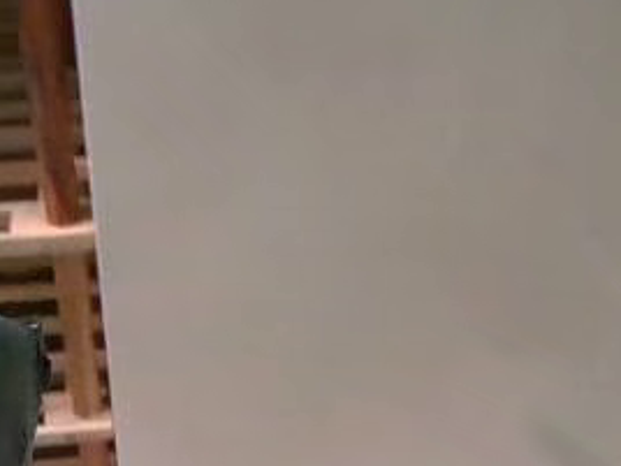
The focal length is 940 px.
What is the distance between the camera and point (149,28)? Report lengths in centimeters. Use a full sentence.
The z-distance from the camera to point (149,28) is 46.1 centimeters.
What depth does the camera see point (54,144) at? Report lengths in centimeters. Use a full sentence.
The range from the camera to point (54,144) is 53.6 centimeters.
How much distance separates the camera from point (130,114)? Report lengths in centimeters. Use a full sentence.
The camera is separated from point (130,114) by 49.0 centimeters.
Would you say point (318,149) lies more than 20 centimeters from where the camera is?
yes
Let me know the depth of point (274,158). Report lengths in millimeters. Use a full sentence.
Measured from the camera, point (274,158) is 523 millimeters away.
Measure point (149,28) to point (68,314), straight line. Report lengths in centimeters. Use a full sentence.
From point (149,28) to point (68,314) it is 24.3 centimeters.
